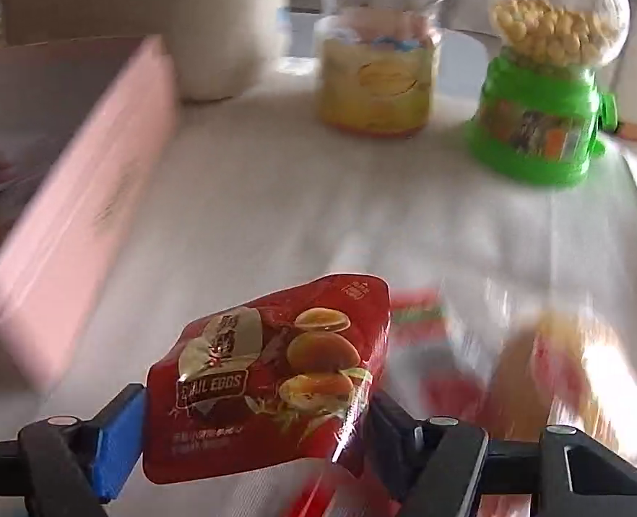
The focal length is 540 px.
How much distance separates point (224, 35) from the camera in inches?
13.11

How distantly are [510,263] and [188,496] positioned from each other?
188mm

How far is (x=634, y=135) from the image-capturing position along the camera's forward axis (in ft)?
4.607

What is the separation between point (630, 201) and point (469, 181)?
112mm

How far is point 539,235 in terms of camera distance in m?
0.279

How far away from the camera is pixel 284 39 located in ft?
1.249

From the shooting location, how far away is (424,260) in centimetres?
26.4

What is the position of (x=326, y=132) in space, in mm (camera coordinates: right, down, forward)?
(6, -81, 342)

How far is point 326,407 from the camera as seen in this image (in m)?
0.110

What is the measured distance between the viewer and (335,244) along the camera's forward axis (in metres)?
0.270

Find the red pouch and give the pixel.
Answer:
(272,378)

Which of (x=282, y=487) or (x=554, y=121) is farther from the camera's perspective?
(x=554, y=121)

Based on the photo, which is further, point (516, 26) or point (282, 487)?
point (516, 26)

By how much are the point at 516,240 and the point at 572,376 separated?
0.114m

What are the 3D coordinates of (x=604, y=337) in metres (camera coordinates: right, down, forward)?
(0.118, 0.031, 0.196)

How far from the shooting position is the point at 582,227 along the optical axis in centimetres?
28.4

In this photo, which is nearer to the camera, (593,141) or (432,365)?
(432,365)

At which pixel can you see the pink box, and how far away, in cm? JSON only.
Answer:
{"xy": [71, 243], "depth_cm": 21.4}

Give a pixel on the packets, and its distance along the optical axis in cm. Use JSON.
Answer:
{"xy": [570, 378], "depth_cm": 17.4}

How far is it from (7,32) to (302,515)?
41.0 cm
